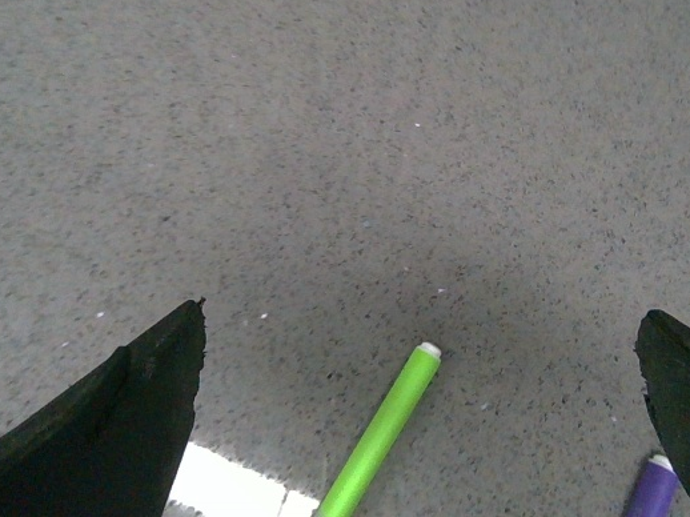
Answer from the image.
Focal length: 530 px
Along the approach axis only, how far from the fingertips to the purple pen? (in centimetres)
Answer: roughly 9.0 cm
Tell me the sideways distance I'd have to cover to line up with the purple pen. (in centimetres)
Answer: 14.4 cm right
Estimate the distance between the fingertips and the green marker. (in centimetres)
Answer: roughly 19.4 cm
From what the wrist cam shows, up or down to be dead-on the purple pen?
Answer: down
